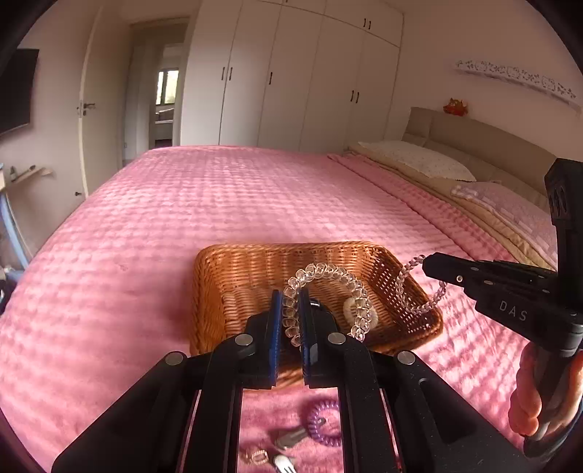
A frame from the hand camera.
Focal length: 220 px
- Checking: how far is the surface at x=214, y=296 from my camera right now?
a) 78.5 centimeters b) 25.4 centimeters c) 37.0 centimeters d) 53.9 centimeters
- b)
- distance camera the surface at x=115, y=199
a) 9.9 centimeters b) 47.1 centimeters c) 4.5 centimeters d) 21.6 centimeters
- b)
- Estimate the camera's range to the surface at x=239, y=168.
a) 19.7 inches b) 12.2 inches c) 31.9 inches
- c)
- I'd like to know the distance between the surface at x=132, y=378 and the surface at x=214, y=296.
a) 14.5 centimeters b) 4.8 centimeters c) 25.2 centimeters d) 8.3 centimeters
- a)
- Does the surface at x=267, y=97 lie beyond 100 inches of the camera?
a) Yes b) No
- b)
